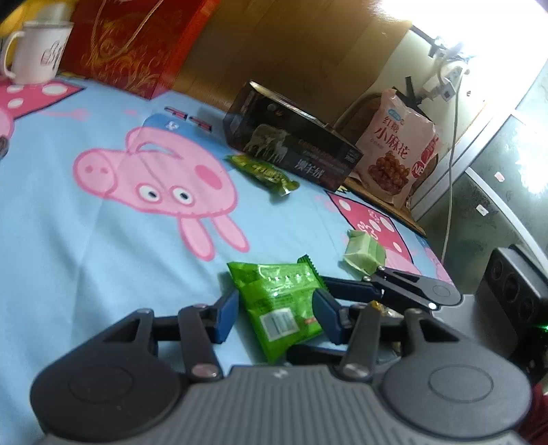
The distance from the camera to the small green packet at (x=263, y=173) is 11 in.
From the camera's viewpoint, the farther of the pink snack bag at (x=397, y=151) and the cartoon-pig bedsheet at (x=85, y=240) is the pink snack bag.
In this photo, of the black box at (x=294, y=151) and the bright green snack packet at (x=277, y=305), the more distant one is the black box.
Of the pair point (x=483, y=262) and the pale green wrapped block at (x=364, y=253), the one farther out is point (x=483, y=262).
